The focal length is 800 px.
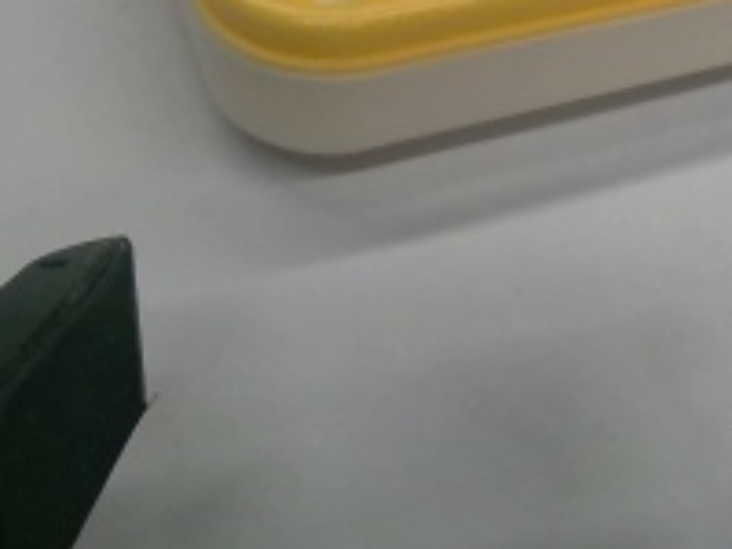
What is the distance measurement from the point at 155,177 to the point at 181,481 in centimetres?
5.6

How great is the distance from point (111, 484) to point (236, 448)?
0.060 ft

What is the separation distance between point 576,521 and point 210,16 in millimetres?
93

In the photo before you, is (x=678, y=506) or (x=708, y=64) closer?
(x=678, y=506)

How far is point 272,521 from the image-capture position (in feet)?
0.371

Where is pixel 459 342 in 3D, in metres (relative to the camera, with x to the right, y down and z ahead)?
(0.015, 0.011, 0.129)

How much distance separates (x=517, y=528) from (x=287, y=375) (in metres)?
0.041

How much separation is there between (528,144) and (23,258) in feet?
0.308

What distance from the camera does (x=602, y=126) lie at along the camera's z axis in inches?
6.14

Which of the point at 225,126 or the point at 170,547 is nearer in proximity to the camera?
the point at 170,547

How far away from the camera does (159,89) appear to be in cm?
15.6

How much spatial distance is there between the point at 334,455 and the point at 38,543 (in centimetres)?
5.4

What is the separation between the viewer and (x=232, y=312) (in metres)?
0.130

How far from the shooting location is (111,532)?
0.111 meters

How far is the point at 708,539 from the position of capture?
11.5 centimetres

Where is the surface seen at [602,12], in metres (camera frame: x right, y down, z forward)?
(0.039, -0.043, 0.129)

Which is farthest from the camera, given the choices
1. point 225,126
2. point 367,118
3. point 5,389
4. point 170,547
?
point 225,126

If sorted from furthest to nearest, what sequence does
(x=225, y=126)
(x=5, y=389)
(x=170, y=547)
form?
(x=225, y=126), (x=170, y=547), (x=5, y=389)

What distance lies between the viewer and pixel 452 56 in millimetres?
124

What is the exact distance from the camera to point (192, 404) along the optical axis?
4.79 inches

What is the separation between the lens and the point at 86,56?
0.159m

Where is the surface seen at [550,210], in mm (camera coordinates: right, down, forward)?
(34, -12, 145)

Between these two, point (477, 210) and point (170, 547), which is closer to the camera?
point (170, 547)
